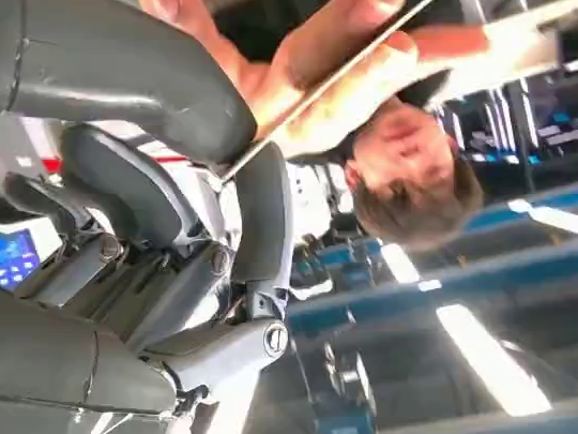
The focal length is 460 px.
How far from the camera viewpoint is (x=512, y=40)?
2.58 m

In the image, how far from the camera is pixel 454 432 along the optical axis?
2128 mm

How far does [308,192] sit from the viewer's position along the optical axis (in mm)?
1974

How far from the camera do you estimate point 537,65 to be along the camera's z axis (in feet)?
8.51
